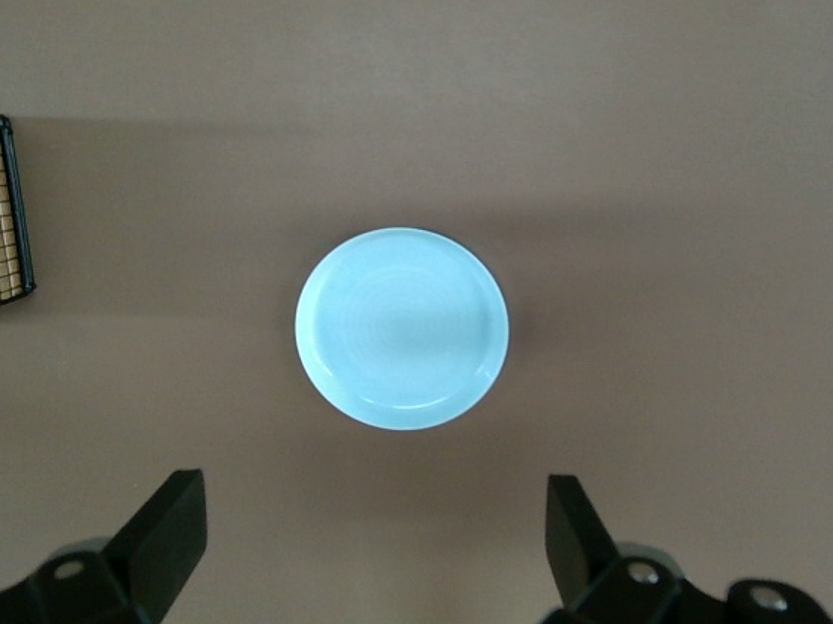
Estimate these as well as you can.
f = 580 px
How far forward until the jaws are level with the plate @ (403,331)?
about 14.0 in

